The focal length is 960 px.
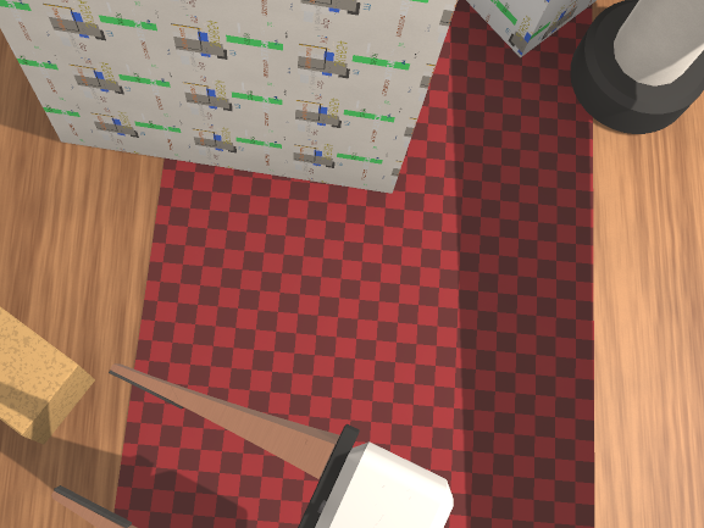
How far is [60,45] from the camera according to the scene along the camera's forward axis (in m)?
0.411

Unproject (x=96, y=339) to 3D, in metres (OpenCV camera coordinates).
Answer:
(-0.131, 0.039, 0.495)

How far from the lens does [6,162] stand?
0.517m

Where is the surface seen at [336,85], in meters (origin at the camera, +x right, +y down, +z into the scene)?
(-0.007, -0.077, 0.412)

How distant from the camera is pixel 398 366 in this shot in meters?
0.502

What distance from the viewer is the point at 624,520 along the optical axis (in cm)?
49.1

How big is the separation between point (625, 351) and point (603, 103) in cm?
13.5

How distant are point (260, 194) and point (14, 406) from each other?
0.169 meters

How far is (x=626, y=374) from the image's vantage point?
1.676 ft

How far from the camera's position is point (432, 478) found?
36.2 centimetres

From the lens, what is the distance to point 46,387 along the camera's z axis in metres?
0.441

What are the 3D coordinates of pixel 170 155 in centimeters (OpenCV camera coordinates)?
(-9.8, -5.9, 51.8)

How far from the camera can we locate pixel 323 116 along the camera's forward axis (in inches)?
17.46

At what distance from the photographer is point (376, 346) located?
1.654 ft
